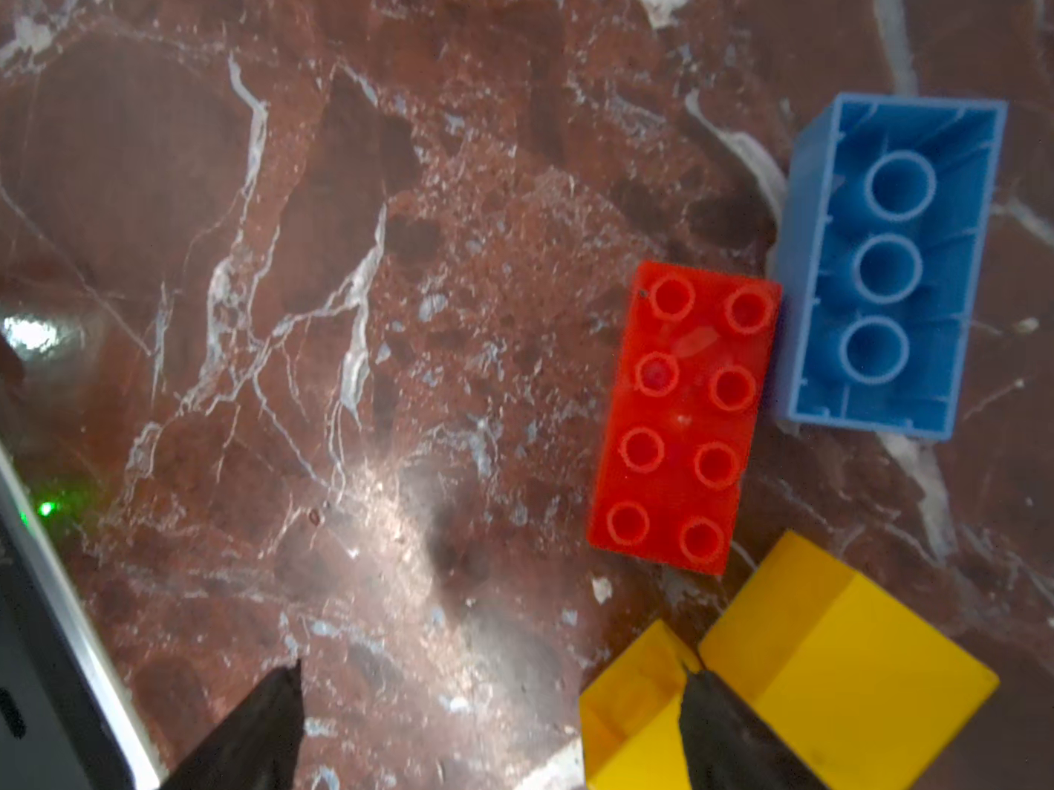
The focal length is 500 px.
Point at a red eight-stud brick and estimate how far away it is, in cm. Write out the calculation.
Position in the image: (685, 419)
Edge pixels: (611, 404), (754, 430)
Span in pixels = √((754 - 611)² + (430 - 404)²) = 145 px
True span ≈ 3.2 cm
Distance from the camera = focal length · true span / span in pixels = 500 · 3.2 / 145 = 11.0 cm
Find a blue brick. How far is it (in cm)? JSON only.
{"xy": [890, 266], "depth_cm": 10.8}
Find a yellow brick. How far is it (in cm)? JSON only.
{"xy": [854, 674], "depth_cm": 10.0}
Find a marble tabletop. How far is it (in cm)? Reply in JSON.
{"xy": [252, 266], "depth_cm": 14.8}
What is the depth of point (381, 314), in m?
0.143
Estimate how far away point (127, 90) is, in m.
0.152
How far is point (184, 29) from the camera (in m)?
0.148
